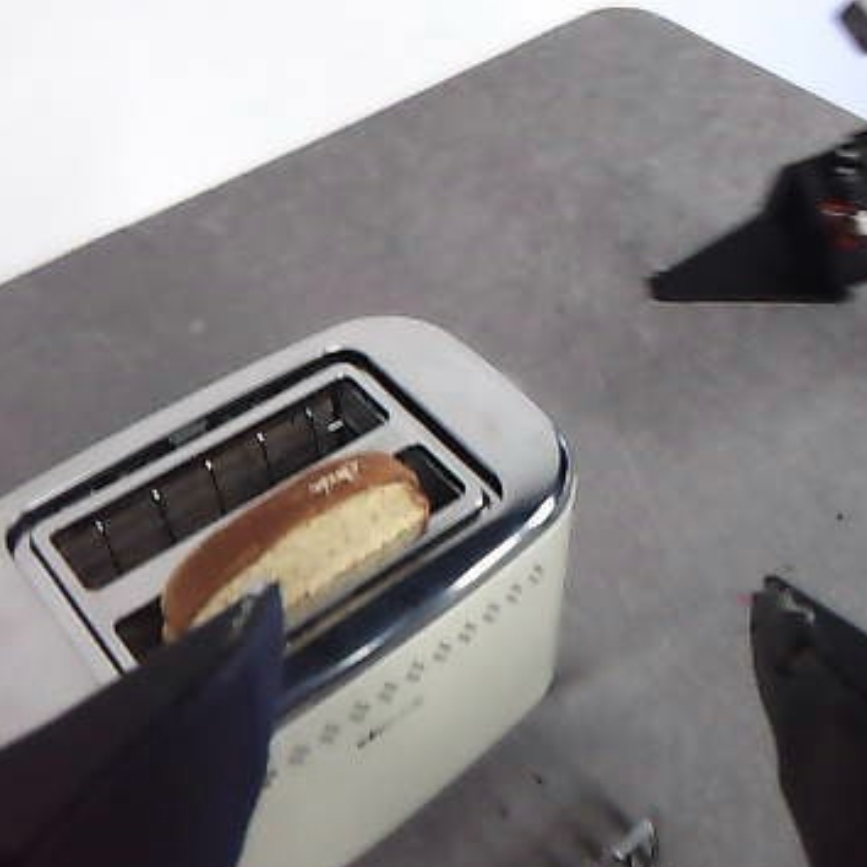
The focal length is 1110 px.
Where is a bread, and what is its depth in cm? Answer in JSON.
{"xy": [300, 542], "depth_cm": 39.4}
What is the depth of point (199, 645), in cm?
11.1
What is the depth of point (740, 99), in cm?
100.5
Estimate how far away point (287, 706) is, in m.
0.396
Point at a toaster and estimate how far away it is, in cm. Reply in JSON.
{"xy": [429, 640], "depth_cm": 42.9}
